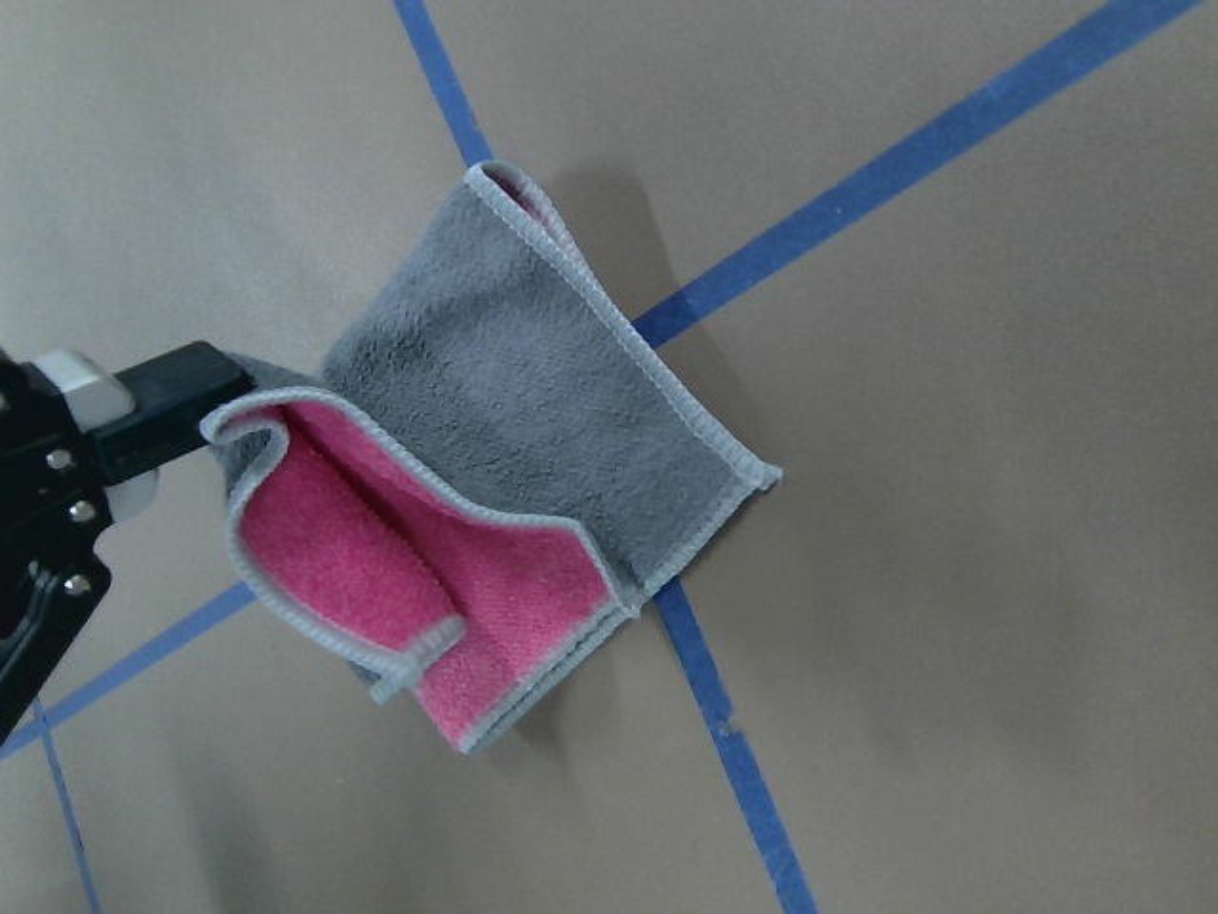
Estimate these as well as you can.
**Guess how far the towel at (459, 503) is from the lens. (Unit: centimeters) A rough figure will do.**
~23 cm

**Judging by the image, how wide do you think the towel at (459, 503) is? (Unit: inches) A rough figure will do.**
~5 in

